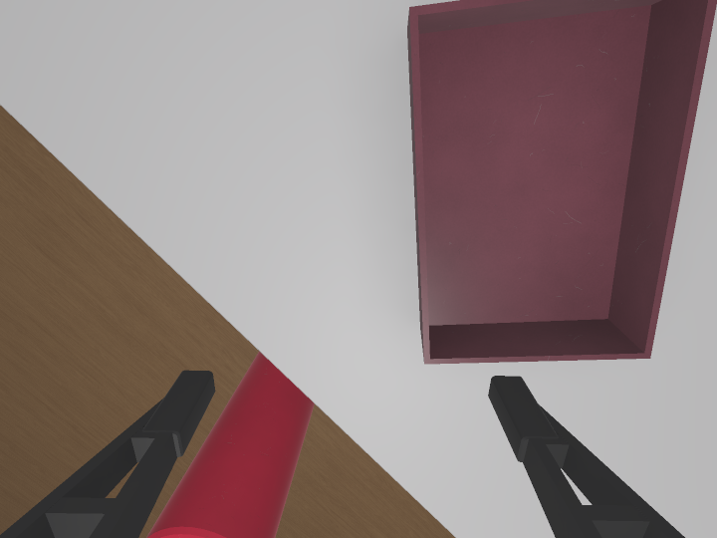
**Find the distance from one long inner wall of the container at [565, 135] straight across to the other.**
Roughly 9.2 cm

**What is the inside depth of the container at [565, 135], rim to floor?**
Roughly 3.2 cm

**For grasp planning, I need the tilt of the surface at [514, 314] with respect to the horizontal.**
Roughly 0°

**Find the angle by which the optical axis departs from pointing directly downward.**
Roughly 21°

